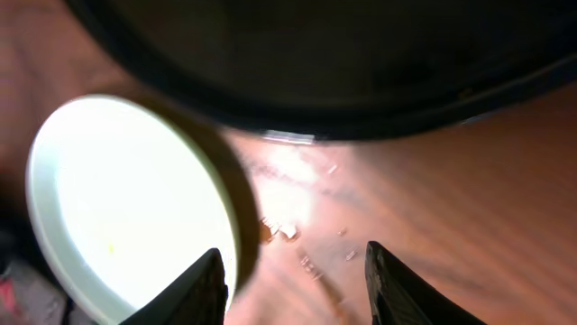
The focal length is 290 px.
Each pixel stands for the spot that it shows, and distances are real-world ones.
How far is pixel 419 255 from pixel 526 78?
0.09 meters

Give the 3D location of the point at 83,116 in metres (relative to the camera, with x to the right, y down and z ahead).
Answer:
(-0.140, -0.031, 0.201)

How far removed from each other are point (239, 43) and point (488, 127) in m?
0.12

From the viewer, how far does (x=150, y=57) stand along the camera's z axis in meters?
0.17

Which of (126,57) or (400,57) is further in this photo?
(126,57)

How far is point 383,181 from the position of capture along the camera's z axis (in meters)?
0.15

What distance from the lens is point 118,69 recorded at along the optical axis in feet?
0.62

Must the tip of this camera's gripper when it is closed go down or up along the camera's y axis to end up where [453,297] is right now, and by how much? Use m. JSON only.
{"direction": "down", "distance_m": 0.035}

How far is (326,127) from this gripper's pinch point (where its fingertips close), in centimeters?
7.5

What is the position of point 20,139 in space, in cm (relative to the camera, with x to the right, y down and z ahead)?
(-22.4, -1.8, 24.4)

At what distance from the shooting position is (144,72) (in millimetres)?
178

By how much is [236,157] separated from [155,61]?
76 millimetres

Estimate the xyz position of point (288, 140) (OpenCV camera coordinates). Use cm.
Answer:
(0.1, -1.1, 15.8)

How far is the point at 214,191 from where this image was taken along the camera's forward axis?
17.7cm

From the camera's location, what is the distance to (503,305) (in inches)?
5.59

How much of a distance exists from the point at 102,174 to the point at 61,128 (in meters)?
0.04

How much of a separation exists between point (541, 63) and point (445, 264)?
98mm

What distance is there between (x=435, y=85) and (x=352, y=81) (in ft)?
0.12

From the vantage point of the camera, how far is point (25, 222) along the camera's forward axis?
0.27 m

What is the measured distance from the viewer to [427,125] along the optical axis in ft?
0.42

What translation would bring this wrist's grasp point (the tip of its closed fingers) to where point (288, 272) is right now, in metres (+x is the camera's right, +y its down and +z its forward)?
(0.002, 0.034, 0.087)

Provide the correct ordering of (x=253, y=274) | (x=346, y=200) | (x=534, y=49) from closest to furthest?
(x=534, y=49) → (x=346, y=200) → (x=253, y=274)

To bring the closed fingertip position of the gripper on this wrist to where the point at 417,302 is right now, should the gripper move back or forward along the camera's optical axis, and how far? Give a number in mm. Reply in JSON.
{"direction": "back", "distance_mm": 36}

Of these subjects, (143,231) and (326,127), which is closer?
(326,127)

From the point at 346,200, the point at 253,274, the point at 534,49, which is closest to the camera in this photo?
the point at 534,49

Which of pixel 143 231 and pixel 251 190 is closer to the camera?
pixel 251 190

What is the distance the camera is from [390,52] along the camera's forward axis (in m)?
0.13
